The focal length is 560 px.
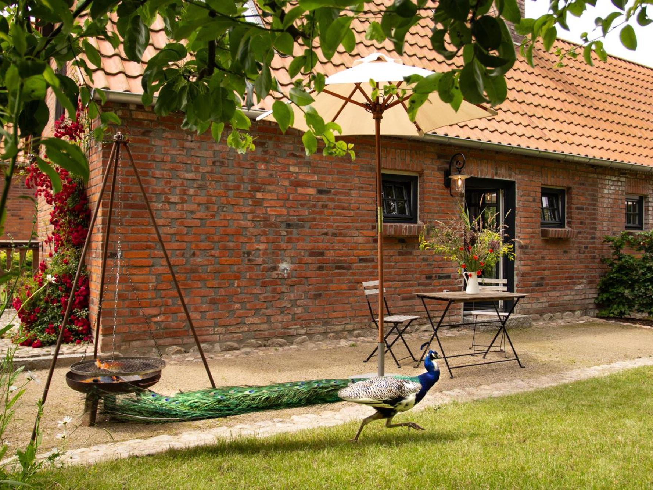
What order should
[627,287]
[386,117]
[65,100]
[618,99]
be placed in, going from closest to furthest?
[65,100]
[386,117]
[627,287]
[618,99]

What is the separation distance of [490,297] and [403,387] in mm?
2919

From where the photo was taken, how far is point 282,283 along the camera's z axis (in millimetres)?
7526

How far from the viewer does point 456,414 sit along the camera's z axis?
4.55 meters

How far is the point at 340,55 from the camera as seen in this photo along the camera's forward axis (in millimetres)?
8796

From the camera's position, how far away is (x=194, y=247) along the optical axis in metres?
6.91

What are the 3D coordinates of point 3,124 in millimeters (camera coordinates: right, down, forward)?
(-603, -225, 1049)

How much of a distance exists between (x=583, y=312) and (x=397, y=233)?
16.2 feet

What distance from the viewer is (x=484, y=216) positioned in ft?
32.3

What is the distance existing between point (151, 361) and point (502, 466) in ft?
9.24

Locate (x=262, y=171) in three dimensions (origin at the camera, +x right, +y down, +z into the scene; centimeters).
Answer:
(-85, -97, 737)

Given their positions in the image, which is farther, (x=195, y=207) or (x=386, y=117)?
(x=195, y=207)

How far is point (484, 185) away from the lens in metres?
9.70

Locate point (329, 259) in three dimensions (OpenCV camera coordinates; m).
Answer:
(0.05, 0.21, 7.91)

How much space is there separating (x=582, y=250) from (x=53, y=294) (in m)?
9.16

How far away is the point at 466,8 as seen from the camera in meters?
1.35

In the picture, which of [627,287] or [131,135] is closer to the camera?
[131,135]

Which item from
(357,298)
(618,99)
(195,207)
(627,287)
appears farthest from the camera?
(618,99)

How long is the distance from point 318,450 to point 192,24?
3.05 m

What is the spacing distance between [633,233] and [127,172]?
985 centimetres

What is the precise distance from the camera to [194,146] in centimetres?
689

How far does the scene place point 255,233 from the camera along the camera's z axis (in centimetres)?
732

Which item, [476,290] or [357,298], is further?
[357,298]
